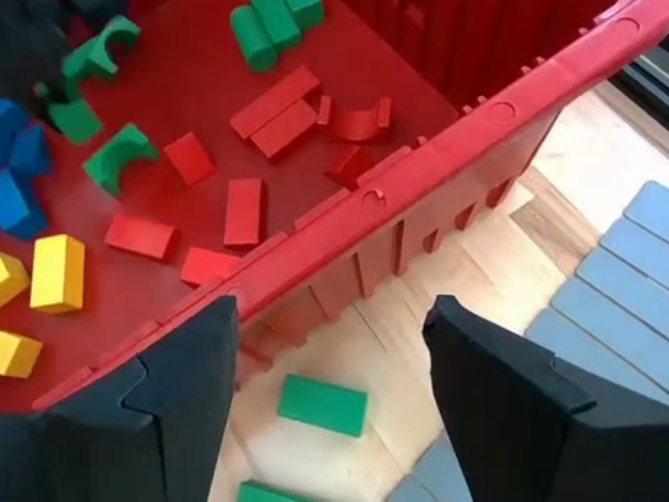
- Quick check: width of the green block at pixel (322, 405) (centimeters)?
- Approx. 3 centimeters.
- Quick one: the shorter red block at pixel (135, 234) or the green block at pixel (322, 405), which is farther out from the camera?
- The shorter red block.
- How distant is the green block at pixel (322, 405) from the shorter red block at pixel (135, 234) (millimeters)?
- Approx. 215 millimeters.
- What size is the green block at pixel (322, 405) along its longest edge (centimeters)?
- Approx. 6 centimeters.
